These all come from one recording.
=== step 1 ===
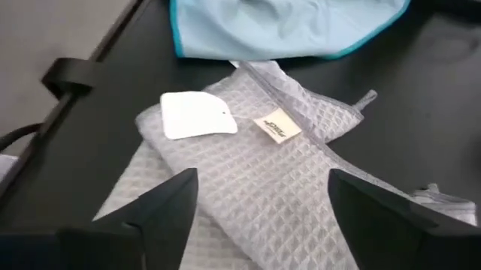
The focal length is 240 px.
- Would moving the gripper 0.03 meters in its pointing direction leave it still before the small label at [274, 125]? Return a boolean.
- True
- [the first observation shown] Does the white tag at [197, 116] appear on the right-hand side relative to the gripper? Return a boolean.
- False
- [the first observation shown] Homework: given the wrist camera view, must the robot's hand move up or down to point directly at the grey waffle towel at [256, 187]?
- Down.
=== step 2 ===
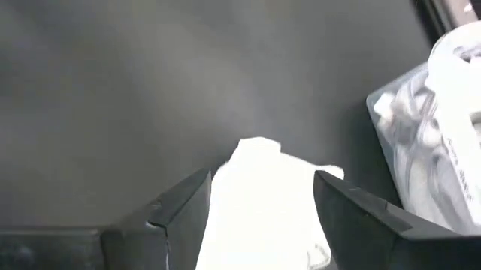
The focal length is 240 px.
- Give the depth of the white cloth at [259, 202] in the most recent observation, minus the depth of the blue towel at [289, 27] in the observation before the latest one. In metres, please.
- 0.055 meters.
